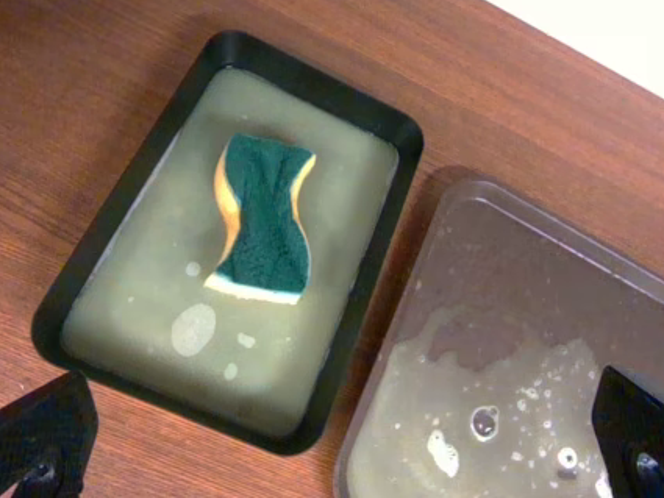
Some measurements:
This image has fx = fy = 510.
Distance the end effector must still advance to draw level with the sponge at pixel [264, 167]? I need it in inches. Approximately 11.0in.
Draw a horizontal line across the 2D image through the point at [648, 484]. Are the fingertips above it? Yes.
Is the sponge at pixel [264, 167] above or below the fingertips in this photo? Above.
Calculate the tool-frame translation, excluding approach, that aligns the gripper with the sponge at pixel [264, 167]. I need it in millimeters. 60mm left, 58mm down.
